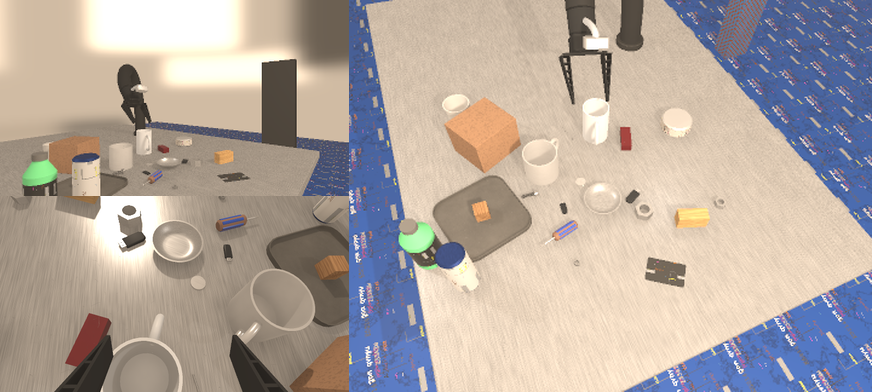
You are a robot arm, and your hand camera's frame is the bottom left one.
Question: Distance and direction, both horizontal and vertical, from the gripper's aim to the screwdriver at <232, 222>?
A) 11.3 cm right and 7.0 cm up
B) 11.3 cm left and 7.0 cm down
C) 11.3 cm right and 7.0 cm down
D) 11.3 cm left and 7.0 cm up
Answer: A

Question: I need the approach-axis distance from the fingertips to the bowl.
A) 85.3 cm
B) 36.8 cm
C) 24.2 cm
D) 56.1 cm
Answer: C

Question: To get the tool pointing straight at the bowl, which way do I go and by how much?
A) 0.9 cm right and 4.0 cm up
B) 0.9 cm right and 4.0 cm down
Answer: A

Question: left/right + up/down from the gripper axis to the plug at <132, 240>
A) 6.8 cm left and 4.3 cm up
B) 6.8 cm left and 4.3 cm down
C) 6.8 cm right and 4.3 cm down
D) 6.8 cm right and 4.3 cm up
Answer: A

